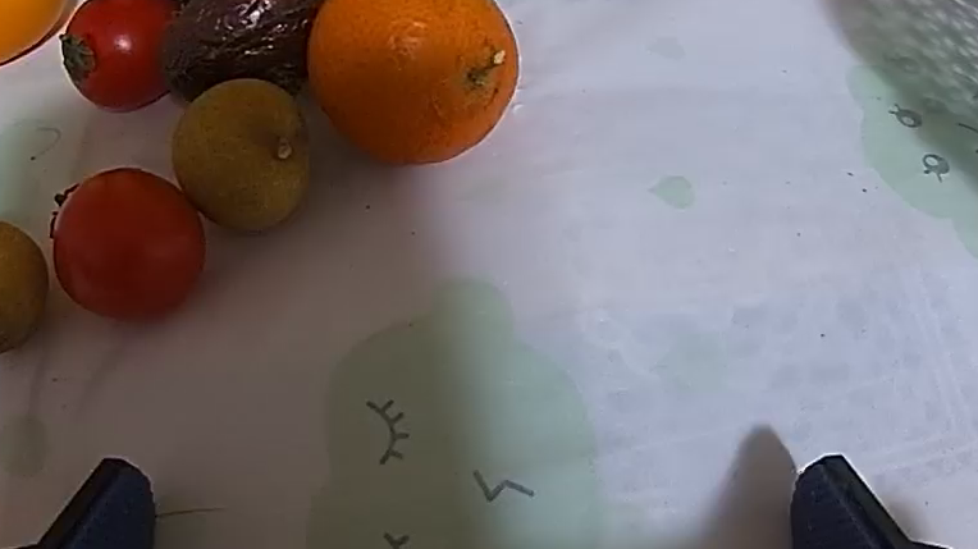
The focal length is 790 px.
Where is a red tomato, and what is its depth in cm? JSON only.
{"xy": [127, 233], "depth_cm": 12.1}
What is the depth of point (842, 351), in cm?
13.1
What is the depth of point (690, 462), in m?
0.120
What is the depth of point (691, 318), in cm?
13.8
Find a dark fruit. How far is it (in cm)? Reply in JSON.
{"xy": [248, 24], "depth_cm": 14.5}
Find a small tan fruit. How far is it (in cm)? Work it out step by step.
Position in the image: (241, 141)
Endpoints: (240, 78), (240, 229)
Size in pixels = 229 - 78 = 151 px
Real size ≈ 2.7 cm
Depth = focal length * real size / size in pixels = 790 * 2.7 / 151 = 14.1 cm
